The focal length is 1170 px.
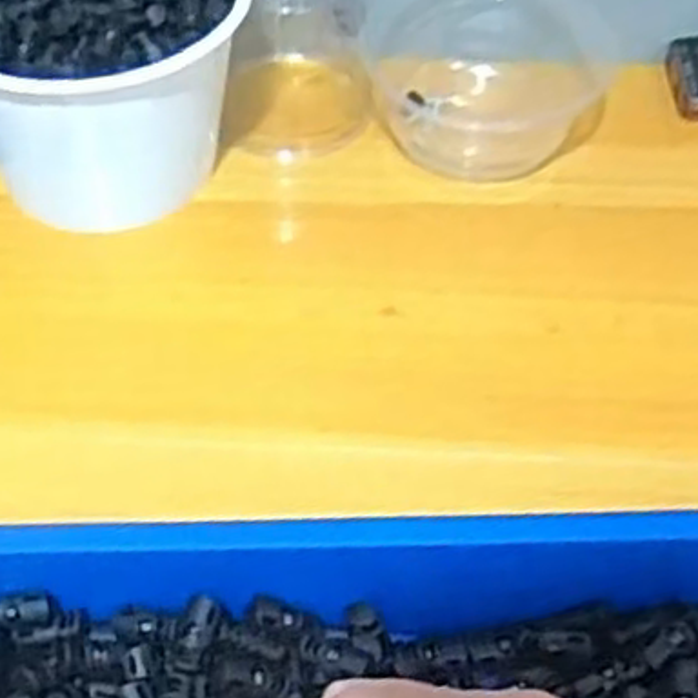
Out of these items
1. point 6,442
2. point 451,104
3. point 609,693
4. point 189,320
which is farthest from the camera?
point 451,104

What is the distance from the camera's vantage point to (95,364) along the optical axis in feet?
1.877

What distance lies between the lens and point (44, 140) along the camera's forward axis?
0.584m

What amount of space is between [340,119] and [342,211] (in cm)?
8.5

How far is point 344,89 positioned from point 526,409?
0.247 metres

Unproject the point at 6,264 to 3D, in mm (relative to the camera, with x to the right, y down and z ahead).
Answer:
(-180, -44, 603)

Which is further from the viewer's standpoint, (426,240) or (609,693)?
(426,240)

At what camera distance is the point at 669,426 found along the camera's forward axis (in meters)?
0.558

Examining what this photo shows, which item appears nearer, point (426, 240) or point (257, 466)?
point (257, 466)

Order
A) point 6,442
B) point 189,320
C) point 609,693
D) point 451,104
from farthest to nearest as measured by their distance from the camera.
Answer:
point 451,104
point 189,320
point 6,442
point 609,693

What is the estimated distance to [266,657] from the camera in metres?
0.425

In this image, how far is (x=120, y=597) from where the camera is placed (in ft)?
1.450

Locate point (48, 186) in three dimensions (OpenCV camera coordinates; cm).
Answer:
(-15.8, -8.6, 60.5)

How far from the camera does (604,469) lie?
0.534 meters

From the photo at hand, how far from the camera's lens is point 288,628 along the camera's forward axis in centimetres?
43.5

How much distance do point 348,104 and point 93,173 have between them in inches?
6.81

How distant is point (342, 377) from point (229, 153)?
0.573ft

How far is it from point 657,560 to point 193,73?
313mm

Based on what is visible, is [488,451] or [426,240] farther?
[426,240]

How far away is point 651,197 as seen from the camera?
65.0cm

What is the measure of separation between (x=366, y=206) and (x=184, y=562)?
26.0cm

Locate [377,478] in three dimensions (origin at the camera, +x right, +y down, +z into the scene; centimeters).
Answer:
(1.2, 5.9, 53.7)

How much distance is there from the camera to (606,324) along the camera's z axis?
575 mm
